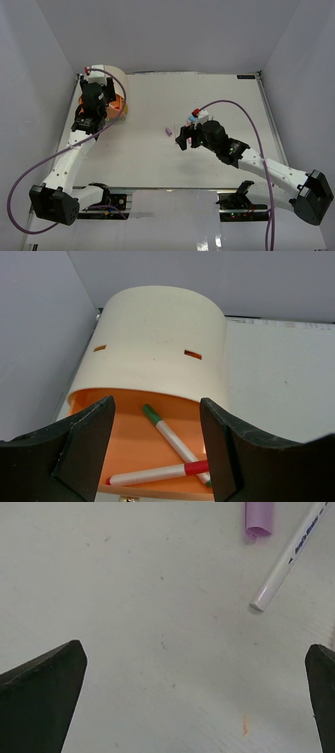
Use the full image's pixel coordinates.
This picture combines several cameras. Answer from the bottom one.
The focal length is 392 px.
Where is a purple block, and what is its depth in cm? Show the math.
Pixel: (259, 510)
Edges: (243, 512), (273, 512)
Apparent span = 273 - 243 = 30 px
Physical span: about 2.4 cm
Depth = focal length * physical span / apparent span = 392 * 2.4 / 30 = 31.4 cm
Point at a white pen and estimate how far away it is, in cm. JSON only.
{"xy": [297, 542], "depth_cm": 29.4}
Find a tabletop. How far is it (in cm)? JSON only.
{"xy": [92, 565], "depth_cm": 34.8}
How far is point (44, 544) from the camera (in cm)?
36.6
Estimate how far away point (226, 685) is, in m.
0.295
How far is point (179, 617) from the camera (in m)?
0.316
